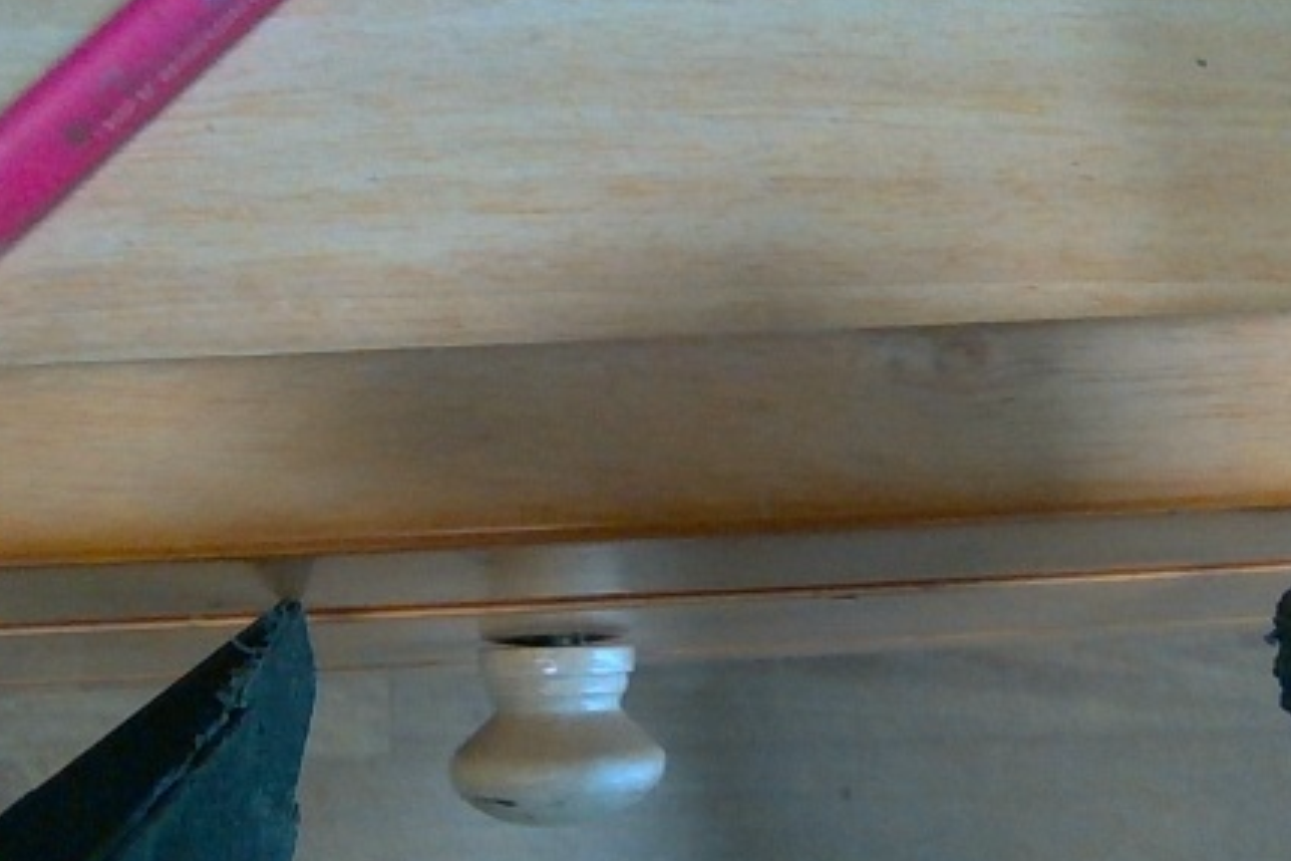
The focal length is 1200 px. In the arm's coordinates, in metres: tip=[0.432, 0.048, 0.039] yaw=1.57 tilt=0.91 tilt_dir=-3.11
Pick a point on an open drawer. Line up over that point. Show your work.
Open drawer: at (708, 441)
Spot straight below the gripper: (773, 629)
Gap right in the picture: about -0.006 m
Gap up in the picture: about 0.010 m
Picture right, in the arm's axes = (cos(yaw), sin(yaw)) = (cos(1.57), sin(1.57)) = (0.001, 1.000)
Picture up, in the arm's axes = (-sin(yaw), cos(yaw)) = (-1.000, 0.001)
Move = gap right * picture right + gap up * picture up = -0.006 * (0.001, 1.000) + 0.010 * (-1.000, 0.001) = (-0.010, -0.006) m
Goal = tip + move = (0.432, 0.048) + (-0.010, -0.006) = (0.422, 0.042) m
Length of the move = sqrt((-0.010)^2 + (-0.006)^2) = 0.012 m
Lined up already (within 0.02 m)? 0.012 < 0.02, so yes
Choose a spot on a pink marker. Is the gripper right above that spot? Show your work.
Pink marker: at (109, 76)
Spot straight below the gripper: (773, 629)
Gap right in the picture: about -0.105 m
Gap up in the picture: about 0.098 m
Picture right, in the arm's axes = (cos(yaw), sin(yaw)) = (cos(1.57), sin(1.57)) = (0.001, 1.000)
Picture up, in the arm's axes = (-sin(yaw), cos(yaw)) = (-1.000, 0.001)
Move = gap right * picture right + gap up * picture up = -0.105 * (0.001, 1.000) + 0.098 * (-1.000, 0.001) = (-0.098, -0.105) m
Goal = tip + move = (0.432, 0.048) + (-0.098, -0.105) = (0.334, -0.057) m
Length of the move = sqrt((-0.098)^2 + (-0.105)^2) = 0.144 m
Lined up (within 0.02 m)? 0.144 >= 0.02, so no
